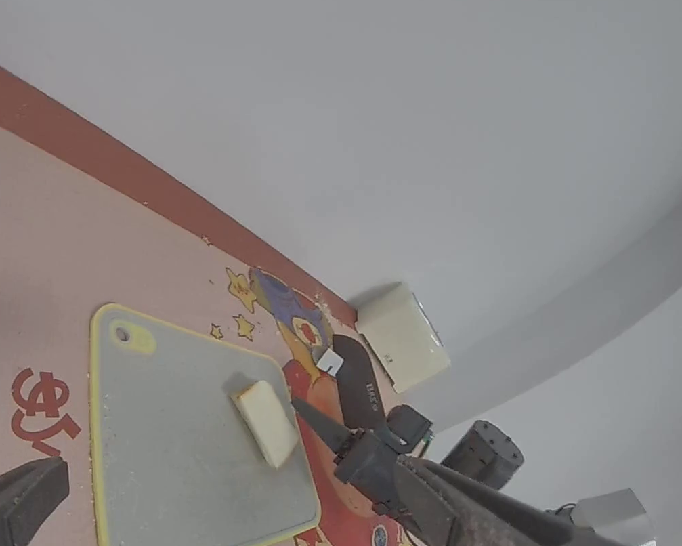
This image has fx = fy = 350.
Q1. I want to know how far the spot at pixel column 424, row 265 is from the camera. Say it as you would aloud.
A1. ninety centimetres

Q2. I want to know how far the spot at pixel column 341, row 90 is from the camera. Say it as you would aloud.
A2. forty-six centimetres

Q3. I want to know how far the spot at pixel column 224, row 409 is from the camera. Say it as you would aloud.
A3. twenty-nine centimetres

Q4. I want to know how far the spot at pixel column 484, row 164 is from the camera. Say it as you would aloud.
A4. seventy centimetres

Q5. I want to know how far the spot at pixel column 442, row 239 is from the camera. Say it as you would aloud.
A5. eighty-four centimetres

